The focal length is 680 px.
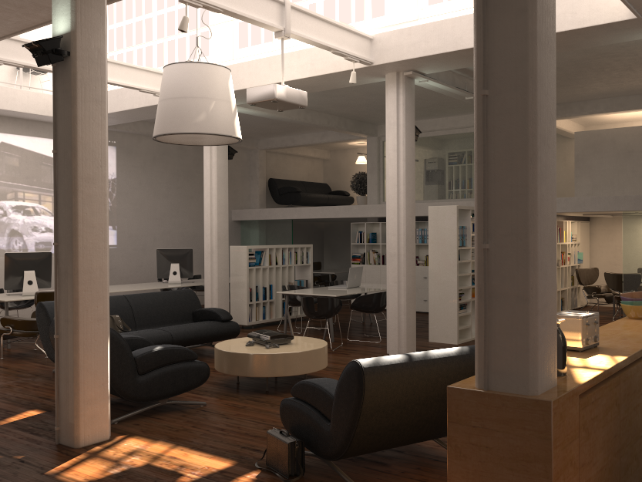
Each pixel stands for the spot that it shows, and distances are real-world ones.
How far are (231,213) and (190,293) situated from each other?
31.1 ft

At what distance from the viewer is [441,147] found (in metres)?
18.8

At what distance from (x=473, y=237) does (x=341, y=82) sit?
436cm

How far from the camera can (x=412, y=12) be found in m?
12.2

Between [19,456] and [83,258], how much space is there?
6.58 feet

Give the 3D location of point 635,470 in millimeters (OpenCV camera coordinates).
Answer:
(2552, 1865, 5446)

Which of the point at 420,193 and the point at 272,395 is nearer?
the point at 272,395

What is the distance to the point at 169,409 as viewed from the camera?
854cm

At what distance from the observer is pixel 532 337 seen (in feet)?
13.3

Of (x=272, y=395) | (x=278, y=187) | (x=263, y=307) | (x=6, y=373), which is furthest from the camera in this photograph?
(x=278, y=187)

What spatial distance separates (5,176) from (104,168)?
1072 cm

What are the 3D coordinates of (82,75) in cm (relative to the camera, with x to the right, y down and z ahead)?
(-241, -167, 703)

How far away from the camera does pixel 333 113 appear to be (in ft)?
59.0

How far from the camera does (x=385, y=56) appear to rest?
37.0ft

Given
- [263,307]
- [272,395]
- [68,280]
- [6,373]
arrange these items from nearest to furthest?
[68,280] → [272,395] → [6,373] → [263,307]

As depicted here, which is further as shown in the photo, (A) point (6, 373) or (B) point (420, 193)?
(B) point (420, 193)

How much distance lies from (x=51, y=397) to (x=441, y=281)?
7348 mm

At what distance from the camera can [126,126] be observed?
1878 centimetres

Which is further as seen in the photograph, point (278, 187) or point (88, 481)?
point (278, 187)

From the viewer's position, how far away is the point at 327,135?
68.9 feet

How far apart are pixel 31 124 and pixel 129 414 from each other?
1137cm

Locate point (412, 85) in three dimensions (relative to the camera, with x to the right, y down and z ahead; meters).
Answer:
(1.64, -2.79, 12.16)

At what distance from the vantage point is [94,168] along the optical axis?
7.14 metres
